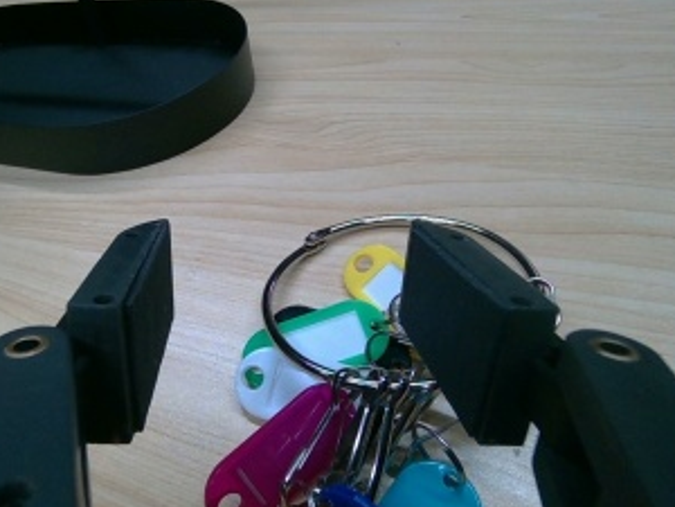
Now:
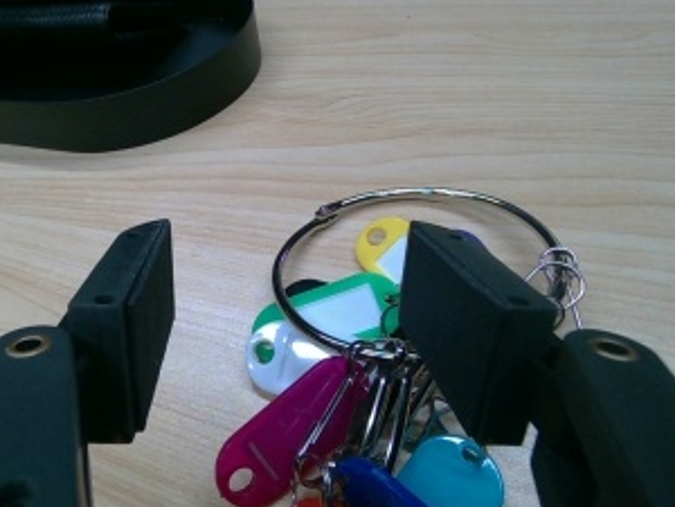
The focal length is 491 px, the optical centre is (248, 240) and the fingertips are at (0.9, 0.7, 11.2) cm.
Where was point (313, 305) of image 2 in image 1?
[300, 332]
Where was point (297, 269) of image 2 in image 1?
[286, 295]
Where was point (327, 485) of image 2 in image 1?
out of view
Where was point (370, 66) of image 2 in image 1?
[360, 92]
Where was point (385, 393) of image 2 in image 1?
[369, 420]
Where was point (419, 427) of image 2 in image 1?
[402, 452]
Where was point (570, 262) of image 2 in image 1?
[547, 292]
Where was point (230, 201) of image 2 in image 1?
[223, 226]
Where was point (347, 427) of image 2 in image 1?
[332, 453]
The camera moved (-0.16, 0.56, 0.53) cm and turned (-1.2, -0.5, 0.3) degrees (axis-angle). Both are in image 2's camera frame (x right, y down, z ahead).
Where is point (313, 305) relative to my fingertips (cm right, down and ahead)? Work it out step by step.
In image 1: (300, 332)
Lens distortion: small
With the camera's turn undone = (300, 332) rotated by (1.2, 0.5, -0.3) degrees = (305, 321)
Shift in y = 321 - 305 = 16 px
Pixels from centre = 321 - 240 = 81 px
Depth = (focal length * move down - pixels from centre * move ahead) / shift = (491 * 0.56 - 81 * 0.53) / 16 = (274.96 - 42.93) / 16 = 232.03 / 16 = 14.5 cm
Right of the camera = (x - centre x) * depth / focal length = (313 - 248) * 14.5 / 491 = 1.9 cm
Down from the camera = (y - centre y) * depth / focal length = (305 - 240) * 14.5 / 491 = 1.9 cm
Offset = (right, down, depth) - fingertips = (1.9, 1.9, 14.5) - (0.9, 0.7, 11.2) = (1.0, 1.2, 3.3) cm
If I closed now, would that point be between the fingertips? no
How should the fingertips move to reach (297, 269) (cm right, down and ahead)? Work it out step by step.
In image 1: (286, 295)
Lens distortion: small
With the camera's turn undone = (286, 295) rotated by (1.2, 0.5, -0.3) degrees = (290, 284)
Shift in y = 284 - 269 = 15 px
Pixels from centre = 284 - 240 = 44 px
Depth = (focal length * move down - pixels from centre * move ahead) / shift = (491 * 0.56 - 44 * 0.53) / 15 = (274.96 - 23.32) / 15 = 251.64 / 15 = 16.8 cm
Right of the camera = (x - centre x) * depth / focal length = (297 - 248) * 16.8 / 491 = 1.7 cm
Down from the camera = (y - centre y) * depth / focal length = (269 - 240) * 16.8 / 491 = 1.0 cm
Offset = (right, down, depth) - fingertips = (1.7, 1.0, 16.8) - (0.9, 0.7, 11.2) = (0.8, 0.3, 5.6) cm
If I closed now, would that point be between the fingertips? no
